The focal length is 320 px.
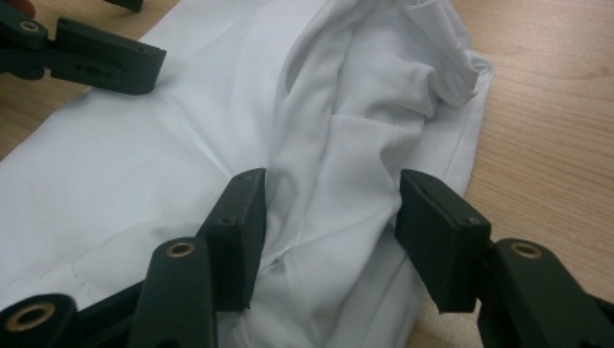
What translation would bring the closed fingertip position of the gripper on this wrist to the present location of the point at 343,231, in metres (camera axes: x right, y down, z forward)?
(0.001, 0.009, -0.026)

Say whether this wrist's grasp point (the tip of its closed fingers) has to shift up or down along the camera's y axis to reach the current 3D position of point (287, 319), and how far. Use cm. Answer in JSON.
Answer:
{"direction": "down", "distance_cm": 3.1}

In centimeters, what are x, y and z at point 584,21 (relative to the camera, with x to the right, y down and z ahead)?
(13.3, -7.3, 15.0)

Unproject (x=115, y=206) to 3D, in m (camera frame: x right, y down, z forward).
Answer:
(-0.062, 0.011, 0.102)

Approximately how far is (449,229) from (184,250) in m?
0.06

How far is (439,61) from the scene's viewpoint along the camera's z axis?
111 millimetres

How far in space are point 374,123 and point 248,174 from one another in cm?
4.2

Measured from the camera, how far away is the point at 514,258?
0.202ft

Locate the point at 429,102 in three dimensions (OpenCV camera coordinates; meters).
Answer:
(0.043, -0.025, 0.110)

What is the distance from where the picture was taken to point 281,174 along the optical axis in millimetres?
95

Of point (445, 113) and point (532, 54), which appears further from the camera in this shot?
point (532, 54)

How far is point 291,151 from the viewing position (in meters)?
0.10

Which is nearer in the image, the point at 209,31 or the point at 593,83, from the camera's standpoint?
the point at 593,83

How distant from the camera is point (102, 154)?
0.12m

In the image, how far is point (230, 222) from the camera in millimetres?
70

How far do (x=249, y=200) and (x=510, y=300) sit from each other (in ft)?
0.19

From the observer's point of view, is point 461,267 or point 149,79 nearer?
point 461,267

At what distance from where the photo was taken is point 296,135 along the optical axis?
9.7cm

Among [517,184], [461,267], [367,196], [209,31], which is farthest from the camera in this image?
[209,31]

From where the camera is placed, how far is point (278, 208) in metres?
0.09

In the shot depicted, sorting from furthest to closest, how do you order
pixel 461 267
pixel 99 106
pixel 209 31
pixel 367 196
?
1. pixel 209 31
2. pixel 99 106
3. pixel 367 196
4. pixel 461 267

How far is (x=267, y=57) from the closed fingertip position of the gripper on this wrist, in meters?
0.06

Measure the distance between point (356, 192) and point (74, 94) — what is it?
160 mm

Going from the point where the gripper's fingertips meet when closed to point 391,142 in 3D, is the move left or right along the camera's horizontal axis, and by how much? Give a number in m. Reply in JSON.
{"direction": "right", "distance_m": 0.017}

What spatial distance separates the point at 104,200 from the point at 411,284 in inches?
3.97

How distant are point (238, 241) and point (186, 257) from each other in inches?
0.43

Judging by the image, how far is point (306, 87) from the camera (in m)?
0.10
